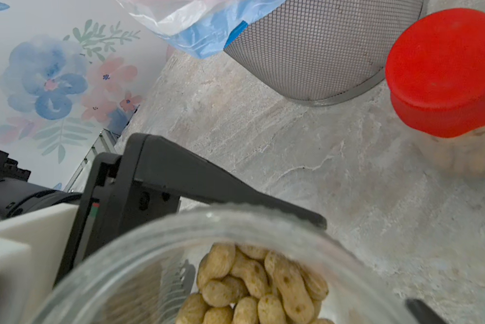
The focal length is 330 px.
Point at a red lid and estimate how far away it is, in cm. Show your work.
Position in the image: (452, 63)
Endpoints: (430, 15), (473, 129)
Apparent size = sqrt((473 - 430)^2 + (129 - 15)^2) = 122 px
True size ≈ 7.1 cm
Distance = focal length * true size / apparent size = 330 * 7.1 / 122 = 19.2 cm
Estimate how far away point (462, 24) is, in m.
0.194
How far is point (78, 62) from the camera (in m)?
0.618
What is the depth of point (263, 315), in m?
0.128
